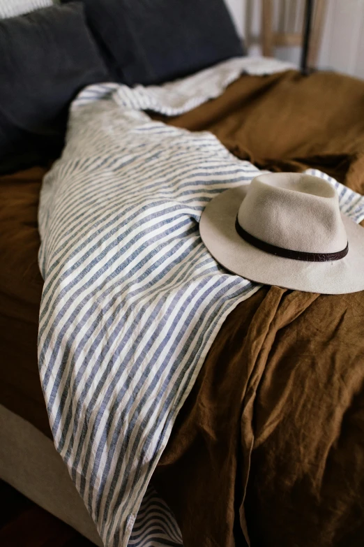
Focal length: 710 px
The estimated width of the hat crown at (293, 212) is 17.1 cm.
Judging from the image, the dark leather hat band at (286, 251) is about 17.9 cm long.
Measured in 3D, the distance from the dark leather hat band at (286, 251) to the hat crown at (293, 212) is 6.5 cm.
